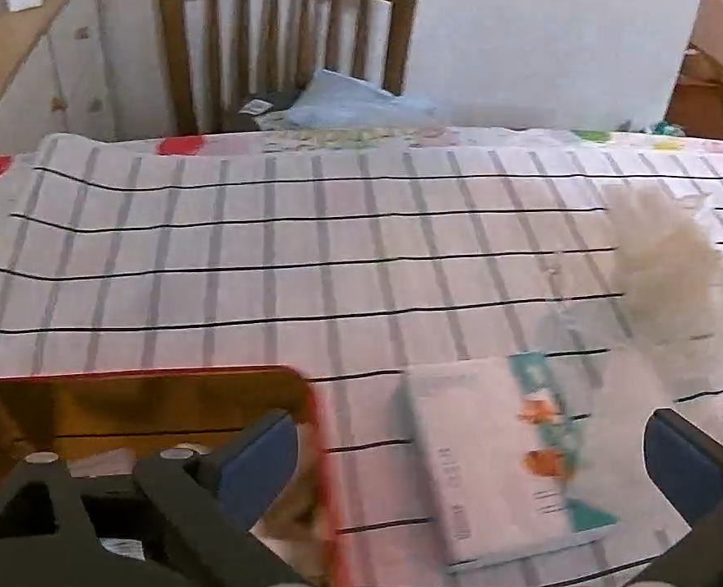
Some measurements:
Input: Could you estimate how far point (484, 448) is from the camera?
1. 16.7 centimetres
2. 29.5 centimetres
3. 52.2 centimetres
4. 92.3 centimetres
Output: 2
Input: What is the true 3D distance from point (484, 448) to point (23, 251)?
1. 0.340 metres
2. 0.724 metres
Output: 1
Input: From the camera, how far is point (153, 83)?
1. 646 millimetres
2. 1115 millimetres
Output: 2
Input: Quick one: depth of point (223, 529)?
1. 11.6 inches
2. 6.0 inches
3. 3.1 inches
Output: 3
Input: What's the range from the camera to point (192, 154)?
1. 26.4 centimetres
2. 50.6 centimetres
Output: 2
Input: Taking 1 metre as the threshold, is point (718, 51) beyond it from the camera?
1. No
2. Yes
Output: 2
